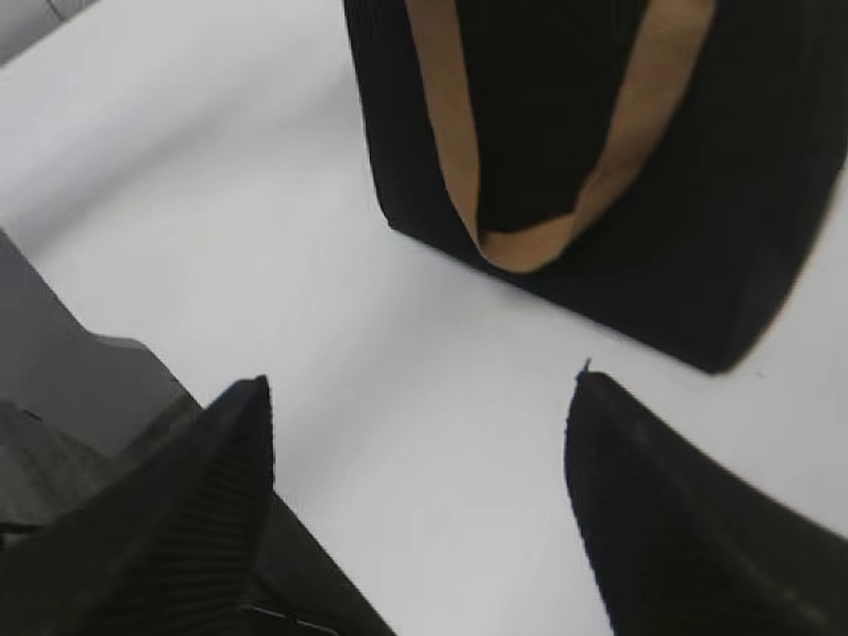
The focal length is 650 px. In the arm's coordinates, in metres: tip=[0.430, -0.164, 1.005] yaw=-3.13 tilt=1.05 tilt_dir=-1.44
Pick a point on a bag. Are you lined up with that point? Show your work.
Bag: pixel (742, 199)
Going straight down, the gripper lands at: (513, 627)
Error right in the picture ≈ 0.121 m
Error up in the picture ≈ 0.142 m
Picture right, in the arm's axes = (cos(yaw), sin(yaw)) = (cos(-3.13), sin(-3.13)) = (-1.000, -0.012)
Picture up, in the arm's axes = (-sin(yaw), cos(yaw)) = (0.012, -1.000)
Move = error right · picture right + error up · picture up = 0.121 · (-1.000, -0.012) + 0.142 · (0.012, -1.000) = (-0.119, -0.143) m
New position = tip + move = (0.430, -0.164) + (-0.119, -0.143) = (0.311, -0.307) m
Length of the move = √((-0.119)² + (-0.143)²) = 0.186 m
Lined up (within 0.02 m)? 0.186 ≥ 0.02, so no
